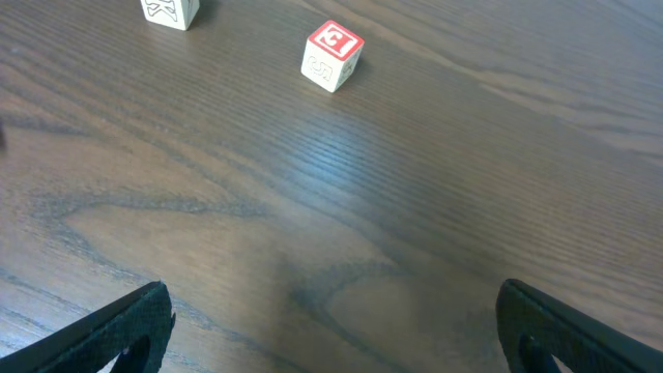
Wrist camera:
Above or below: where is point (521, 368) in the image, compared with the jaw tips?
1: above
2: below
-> 2
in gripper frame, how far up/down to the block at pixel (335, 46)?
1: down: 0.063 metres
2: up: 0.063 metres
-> 2
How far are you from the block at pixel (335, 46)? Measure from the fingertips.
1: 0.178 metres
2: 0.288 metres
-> 1
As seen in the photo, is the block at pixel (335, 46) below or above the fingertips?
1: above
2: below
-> 1
